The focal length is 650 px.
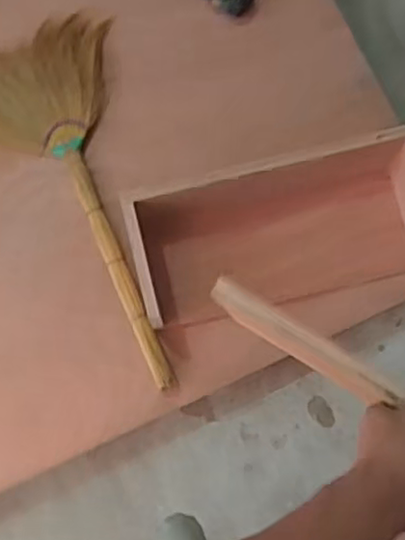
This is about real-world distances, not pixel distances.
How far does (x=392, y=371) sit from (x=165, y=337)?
464 mm

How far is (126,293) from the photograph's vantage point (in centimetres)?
119.2

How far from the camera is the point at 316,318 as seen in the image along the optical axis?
1.264 meters

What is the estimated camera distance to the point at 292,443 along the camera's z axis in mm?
1249

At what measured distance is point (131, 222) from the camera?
1120 mm

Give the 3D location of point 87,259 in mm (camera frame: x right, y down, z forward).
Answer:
(-215, -17, 1220)

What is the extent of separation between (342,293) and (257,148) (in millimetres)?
333

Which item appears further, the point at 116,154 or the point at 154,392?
the point at 116,154

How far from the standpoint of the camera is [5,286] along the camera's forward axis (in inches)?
49.28

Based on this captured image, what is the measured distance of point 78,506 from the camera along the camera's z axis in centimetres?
123.3

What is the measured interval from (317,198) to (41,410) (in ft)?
2.132

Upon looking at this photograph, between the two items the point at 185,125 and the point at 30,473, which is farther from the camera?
the point at 185,125

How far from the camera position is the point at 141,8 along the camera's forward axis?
1.451 metres

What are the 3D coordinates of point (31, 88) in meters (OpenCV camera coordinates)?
(-0.335, -0.351, 1.319)

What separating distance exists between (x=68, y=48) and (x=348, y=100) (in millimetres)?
551

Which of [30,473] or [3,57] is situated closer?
[30,473]

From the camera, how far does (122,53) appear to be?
4.639ft

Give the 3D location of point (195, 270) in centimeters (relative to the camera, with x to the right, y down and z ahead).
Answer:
(-1.3, 0.3, 120.0)

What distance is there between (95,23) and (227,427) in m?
0.827

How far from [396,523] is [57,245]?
0.938 meters

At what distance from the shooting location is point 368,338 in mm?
1301
